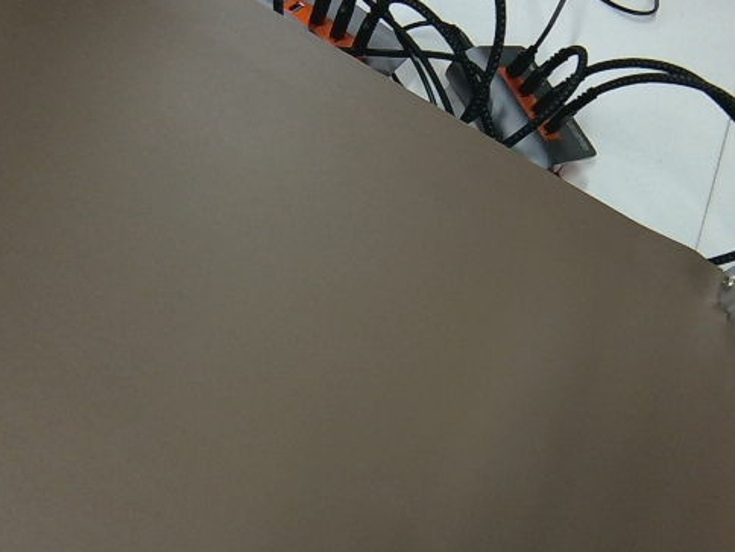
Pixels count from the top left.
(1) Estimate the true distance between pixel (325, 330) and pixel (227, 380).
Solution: About 1.8 in.
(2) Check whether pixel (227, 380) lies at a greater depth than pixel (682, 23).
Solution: No.
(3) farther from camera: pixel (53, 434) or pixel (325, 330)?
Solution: Pixel (325, 330).
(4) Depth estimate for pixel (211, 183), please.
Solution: About 12.4 in.
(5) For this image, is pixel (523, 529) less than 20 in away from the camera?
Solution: Yes.
